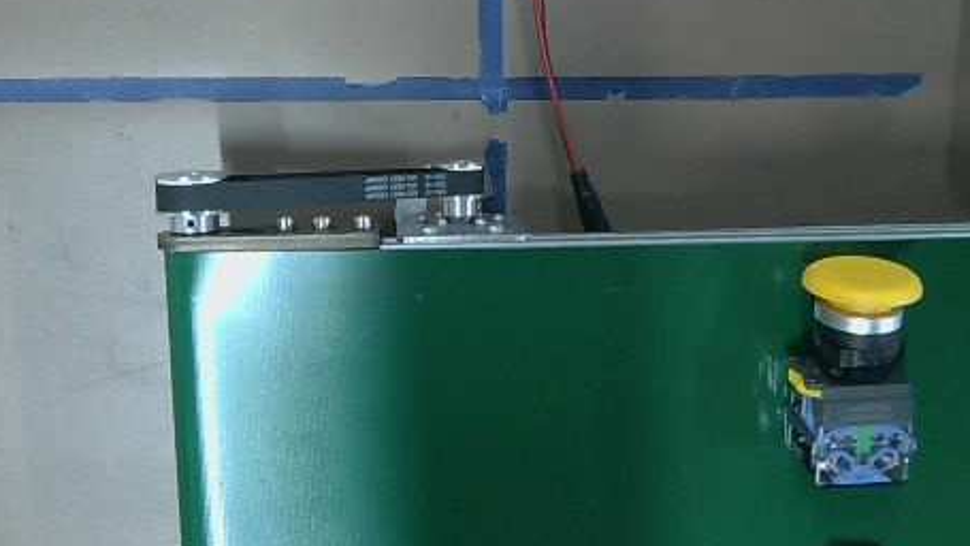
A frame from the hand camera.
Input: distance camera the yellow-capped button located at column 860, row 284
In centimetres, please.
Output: About 34.6 cm.
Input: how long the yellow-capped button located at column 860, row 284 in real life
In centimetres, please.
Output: About 4.0 cm.
